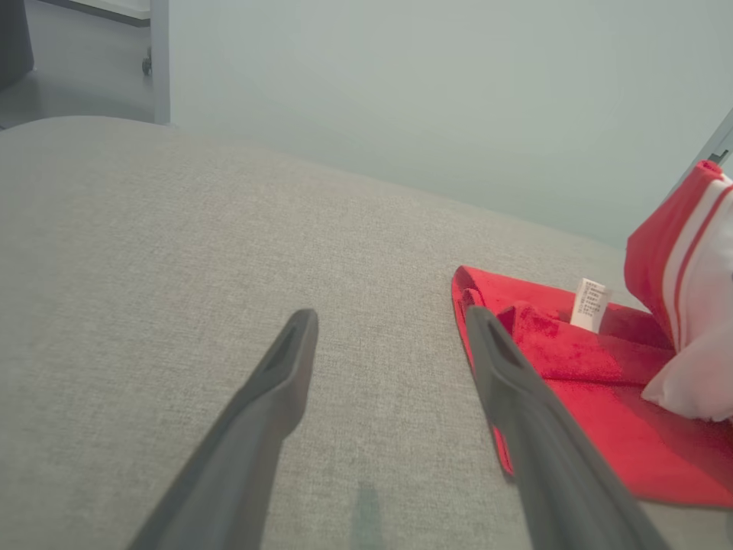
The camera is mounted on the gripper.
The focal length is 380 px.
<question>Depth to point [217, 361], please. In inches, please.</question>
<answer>Somewhere near 7.2 inches.</answer>
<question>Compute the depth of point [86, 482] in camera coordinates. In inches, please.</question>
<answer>Maybe 5.4 inches.</answer>
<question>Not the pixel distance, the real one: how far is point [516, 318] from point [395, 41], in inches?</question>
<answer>Approximately 19.8 inches.</answer>
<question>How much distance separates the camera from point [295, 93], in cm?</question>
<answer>60.6 centimeters or so.</answer>
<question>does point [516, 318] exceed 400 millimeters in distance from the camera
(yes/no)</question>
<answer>No.</answer>
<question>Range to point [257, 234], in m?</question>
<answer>That's 0.265 meters.</answer>
